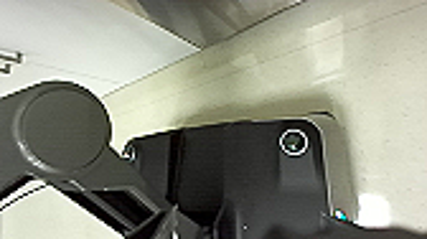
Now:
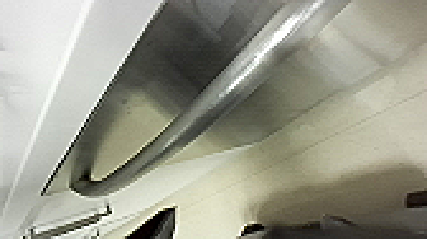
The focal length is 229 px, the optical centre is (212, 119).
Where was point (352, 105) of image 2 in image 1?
[298, 31]
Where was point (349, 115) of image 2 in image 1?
[292, 41]
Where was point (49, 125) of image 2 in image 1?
out of view
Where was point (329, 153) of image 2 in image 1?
[262, 76]
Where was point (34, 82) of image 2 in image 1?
out of view
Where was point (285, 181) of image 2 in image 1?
[215, 98]
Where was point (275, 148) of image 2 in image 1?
[217, 65]
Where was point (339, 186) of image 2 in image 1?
[259, 108]
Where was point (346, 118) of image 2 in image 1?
[289, 43]
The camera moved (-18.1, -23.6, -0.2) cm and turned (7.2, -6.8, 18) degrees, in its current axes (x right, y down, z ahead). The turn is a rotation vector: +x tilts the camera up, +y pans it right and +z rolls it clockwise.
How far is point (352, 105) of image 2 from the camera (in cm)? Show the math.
In image 1: (298, 31)
Lens distortion: small
With the camera's turn undone = (298, 31) rotated by (-7.2, 6.8, -18) degrees = (298, 33)
Parallax in y = 33 - 105 = -72 px
Pixels from centre = 33 - 119 = -86 px
Depth = (focal length * move down - pixels from centre * move ahead) / parallax = (229 * (-23.6) - (-86) * (-0.2)) / (-72) = (-5404.4 - 17.2) / (-72) = -5421.6 / (-72) = 75.3 cm
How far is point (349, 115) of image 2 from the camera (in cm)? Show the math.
In image 1: (292, 41)
Lens distortion: small
With the camera's turn undone = (292, 41) rotated by (-7.2, 6.8, -18) degrees = (295, 44)
Parallax in y = 44 - 115 = -71 px
Pixels from centre = 44 - 119 = -75 px
Depth = (focal length * move down - pixels from centre * move ahead) / parallax = (229 * (-23.6) - (-75) * (-0.2)) / (-71) = (-5404.4 - 15) / (-71) = -5419.4 / (-71) = 76.3 cm
